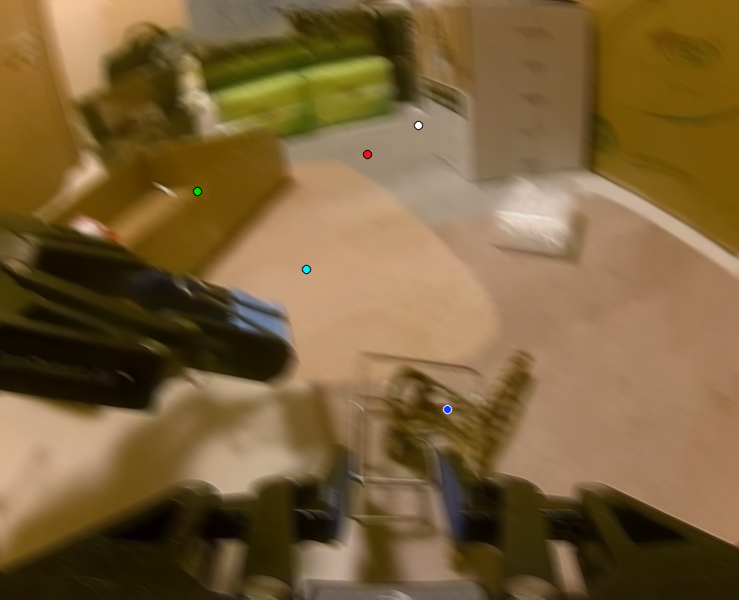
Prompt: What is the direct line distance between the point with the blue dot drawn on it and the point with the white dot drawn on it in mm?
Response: 508

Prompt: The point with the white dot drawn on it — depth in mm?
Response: 607

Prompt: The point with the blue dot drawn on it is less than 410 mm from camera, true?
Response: yes

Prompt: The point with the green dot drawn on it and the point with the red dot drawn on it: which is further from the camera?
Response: point with the red dot drawn on it

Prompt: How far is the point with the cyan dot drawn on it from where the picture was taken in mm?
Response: 333

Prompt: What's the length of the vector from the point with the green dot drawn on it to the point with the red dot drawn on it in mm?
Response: 248

